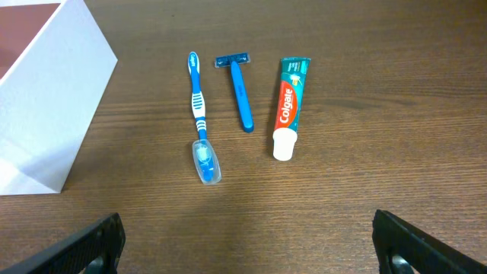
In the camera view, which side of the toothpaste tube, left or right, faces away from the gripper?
Right.
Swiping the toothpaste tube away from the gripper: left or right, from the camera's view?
Right.
